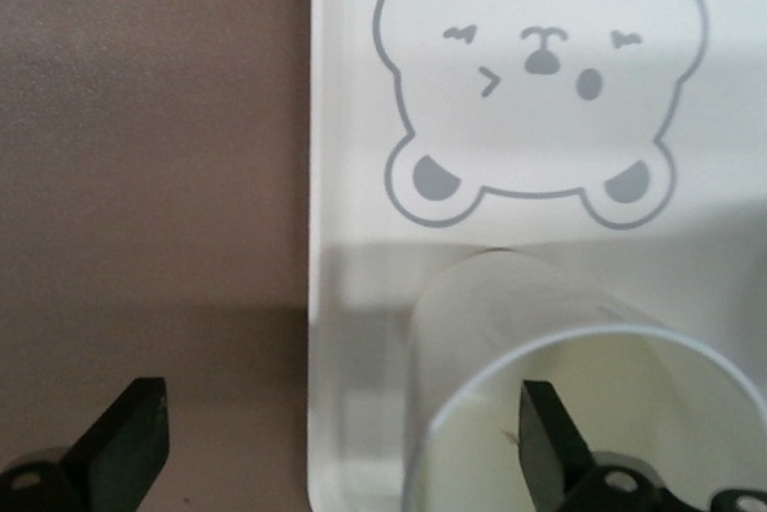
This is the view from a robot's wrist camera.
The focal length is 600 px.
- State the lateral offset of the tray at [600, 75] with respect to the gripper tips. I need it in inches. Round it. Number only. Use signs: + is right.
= +3
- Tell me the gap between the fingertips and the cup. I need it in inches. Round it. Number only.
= 2
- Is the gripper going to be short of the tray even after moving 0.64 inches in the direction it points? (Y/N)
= Y
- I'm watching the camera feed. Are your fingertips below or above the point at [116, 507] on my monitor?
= above
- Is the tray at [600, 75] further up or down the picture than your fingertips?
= up
